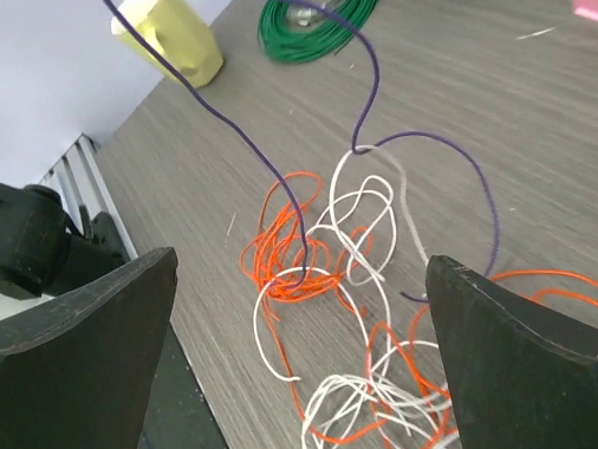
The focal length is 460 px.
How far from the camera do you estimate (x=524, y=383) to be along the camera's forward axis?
8.3 cm

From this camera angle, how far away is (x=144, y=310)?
12.4 cm

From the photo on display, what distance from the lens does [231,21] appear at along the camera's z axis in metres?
0.601

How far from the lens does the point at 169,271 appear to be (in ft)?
0.475

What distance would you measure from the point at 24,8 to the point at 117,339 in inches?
25.02

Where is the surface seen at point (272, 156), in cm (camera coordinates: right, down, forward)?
(-2.5, -6.5, 43.8)

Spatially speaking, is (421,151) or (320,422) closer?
(320,422)

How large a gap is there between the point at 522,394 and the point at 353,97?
35.9cm

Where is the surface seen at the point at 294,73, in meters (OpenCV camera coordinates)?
(-0.004, -0.157, 0.476)

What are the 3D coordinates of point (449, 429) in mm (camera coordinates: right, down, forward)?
(83, 113, 256)

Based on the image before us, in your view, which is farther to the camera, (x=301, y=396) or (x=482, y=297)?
(x=301, y=396)

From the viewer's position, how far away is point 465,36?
1.219 feet

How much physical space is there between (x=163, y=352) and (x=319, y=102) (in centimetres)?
26.6

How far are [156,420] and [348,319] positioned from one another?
18.0 cm

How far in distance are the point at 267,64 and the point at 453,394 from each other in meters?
0.454

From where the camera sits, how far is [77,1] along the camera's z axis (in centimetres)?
60.1

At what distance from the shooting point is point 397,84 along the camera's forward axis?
0.390 meters

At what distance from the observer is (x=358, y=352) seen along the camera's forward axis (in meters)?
0.306

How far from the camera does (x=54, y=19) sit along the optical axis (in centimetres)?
60.0

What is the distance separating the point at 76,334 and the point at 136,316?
0.030 metres

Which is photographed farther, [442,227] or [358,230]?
[358,230]

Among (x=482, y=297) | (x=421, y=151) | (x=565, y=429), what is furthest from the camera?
(x=421, y=151)

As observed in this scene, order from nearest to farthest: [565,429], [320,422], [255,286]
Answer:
1. [565,429]
2. [320,422]
3. [255,286]
